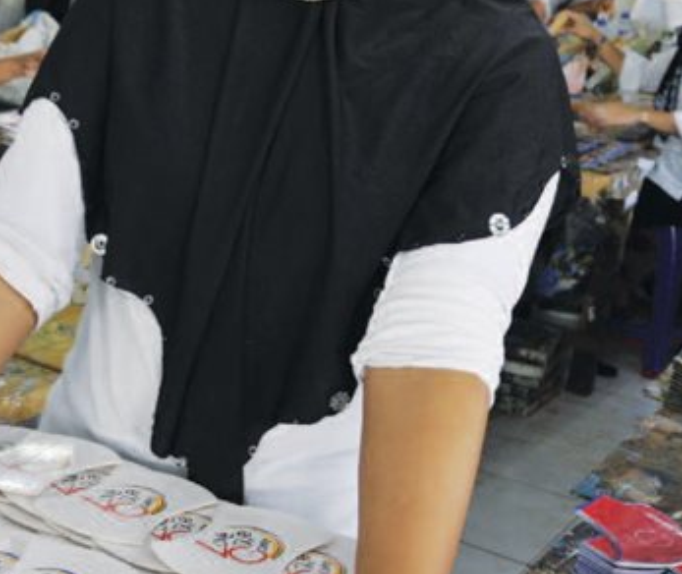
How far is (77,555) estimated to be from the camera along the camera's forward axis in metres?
1.14

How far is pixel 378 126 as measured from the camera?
4.19ft

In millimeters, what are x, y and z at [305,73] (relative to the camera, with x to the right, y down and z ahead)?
(-40, -220, 1310)

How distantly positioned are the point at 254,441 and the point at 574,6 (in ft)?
23.7

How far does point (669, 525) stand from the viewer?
1.77m

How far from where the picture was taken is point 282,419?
53.3 inches

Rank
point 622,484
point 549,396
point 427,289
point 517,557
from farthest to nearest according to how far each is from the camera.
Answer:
point 549,396 → point 517,557 → point 622,484 → point 427,289

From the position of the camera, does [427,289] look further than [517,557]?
No

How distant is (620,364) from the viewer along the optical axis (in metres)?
5.93

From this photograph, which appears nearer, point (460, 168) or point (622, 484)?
point (460, 168)

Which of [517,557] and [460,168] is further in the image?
[517,557]

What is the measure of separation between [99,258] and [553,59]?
54 cm

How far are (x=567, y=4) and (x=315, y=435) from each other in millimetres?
8360

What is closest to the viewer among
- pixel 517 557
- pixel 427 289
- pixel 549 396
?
pixel 427 289

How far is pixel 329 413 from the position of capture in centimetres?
134

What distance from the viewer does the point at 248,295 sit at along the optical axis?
1318 mm

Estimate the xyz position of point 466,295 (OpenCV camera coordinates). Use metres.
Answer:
(0.12, 0.01, 1.19)

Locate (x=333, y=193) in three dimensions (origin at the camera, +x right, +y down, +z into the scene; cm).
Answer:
(-1, -9, 127)

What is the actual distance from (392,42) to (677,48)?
189 inches

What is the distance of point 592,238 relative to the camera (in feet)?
17.5

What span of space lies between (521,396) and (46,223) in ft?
12.4

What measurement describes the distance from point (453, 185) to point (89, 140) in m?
0.41

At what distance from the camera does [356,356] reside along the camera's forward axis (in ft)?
4.00
